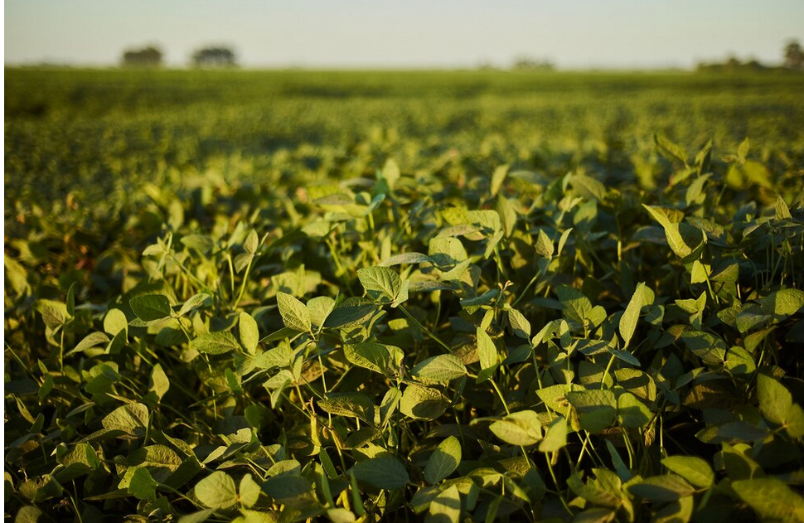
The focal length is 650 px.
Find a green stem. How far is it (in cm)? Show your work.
Location: (424, 329)
Opposite edges: (399, 307), (451, 351)
Size in the image = sqrt((451 - 399)^2 + (351 - 307)^2) = 68 px
True size: about 10.5 cm
Depth = focal length * true size / size in the image = 650 * 10.5 / 68 = 100.4 cm
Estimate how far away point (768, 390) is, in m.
0.833
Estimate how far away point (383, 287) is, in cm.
99.9
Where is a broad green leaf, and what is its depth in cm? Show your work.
Location: (662, 488)
Opposite edges: (628, 489), (694, 488)
Size in the image = sqrt((694 - 628)^2 + (489 - 488)^2) = 66 px
True size: about 8.1 cm
Depth = focal length * true size / size in the image = 650 * 8.1 / 66 = 79.8 cm
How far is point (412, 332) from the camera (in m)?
1.134
